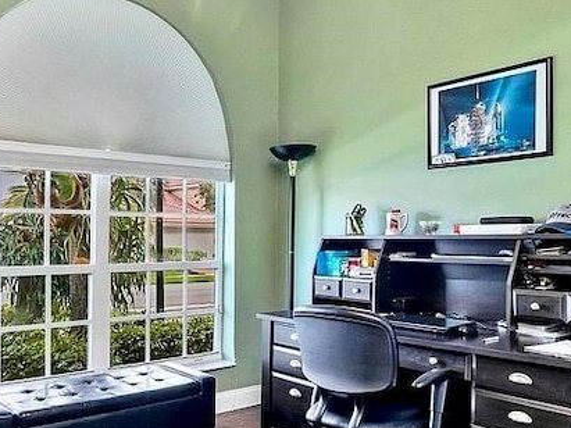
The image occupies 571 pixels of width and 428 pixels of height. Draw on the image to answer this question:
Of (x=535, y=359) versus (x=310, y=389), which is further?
(x=310, y=389)

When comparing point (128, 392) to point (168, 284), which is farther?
point (168, 284)

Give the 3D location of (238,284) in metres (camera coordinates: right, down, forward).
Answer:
(-0.34, 0.50, 4.12)

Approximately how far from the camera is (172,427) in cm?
307

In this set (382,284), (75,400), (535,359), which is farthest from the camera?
(382,284)

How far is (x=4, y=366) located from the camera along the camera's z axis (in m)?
3.16

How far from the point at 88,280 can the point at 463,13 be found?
266 cm

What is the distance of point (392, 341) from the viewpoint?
231cm

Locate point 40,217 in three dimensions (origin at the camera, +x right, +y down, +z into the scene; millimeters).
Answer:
(-1438, 20, 3289)

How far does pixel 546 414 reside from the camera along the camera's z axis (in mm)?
2262

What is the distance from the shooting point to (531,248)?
2.82 metres

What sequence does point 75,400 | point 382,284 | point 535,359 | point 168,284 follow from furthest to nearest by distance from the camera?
point 168,284
point 382,284
point 75,400
point 535,359

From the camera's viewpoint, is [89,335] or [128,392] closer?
[128,392]

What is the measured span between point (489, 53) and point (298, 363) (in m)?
1.95

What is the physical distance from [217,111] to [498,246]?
2.03m

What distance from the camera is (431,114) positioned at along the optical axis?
3.46 metres

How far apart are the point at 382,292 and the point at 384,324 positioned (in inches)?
36.7

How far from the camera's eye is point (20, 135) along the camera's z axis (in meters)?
3.07

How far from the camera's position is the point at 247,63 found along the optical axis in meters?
4.23

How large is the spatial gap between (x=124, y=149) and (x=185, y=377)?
142 cm

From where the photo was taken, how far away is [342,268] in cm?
348

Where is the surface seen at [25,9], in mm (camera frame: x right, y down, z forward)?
(-1458, -1152, 3159)

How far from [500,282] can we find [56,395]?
2.33 meters
